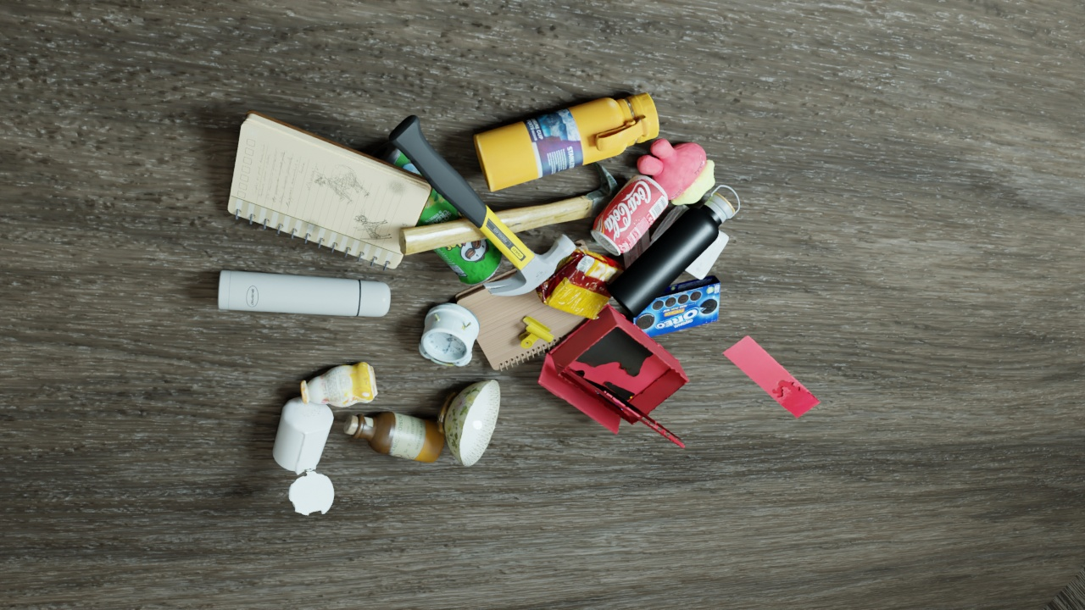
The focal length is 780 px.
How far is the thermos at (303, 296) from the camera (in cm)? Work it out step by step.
Edge pixels: (217, 290), (390, 300)
True span across the line of sight ≈ 23.7 cm
Span in the image = √((390 - 217)² + (300 - 290)²) = 173 px
Distance from the camera = focal length · true span / span in the image = 780 · 23.7 / 173 = 106.9 cm
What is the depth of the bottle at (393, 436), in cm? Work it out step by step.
Edge pixels: (344, 424), (444, 445)
True span across the line of sight ≈ 16.4 cm
Span in the image = √((444 - 344)² + (445 - 424)²) = 102 px
Distance from the camera = focal length · true span / span in the image = 780 · 16.4 / 102 = 125.4 cm
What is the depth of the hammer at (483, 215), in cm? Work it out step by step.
Edge pixels: (389, 135), (556, 268)
True span across the line of sight ≈ 26.3 cm
Span in the image = √((556 - 389)² + (268 - 135)²) = 213 px
Distance from the camera = focal length · true span / span in the image = 780 · 26.3 / 213 = 96.3 cm
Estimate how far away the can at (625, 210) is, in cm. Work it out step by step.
Edge pixels: (657, 182), (602, 246)
True span across the line of sight ≈ 11.7 cm
Span in the image = √((657 - 602)² + (246 - 182)²) = 84 px
Distance from the camera = focal length · true span / span in the image = 780 · 11.7 / 84 = 108.6 cm
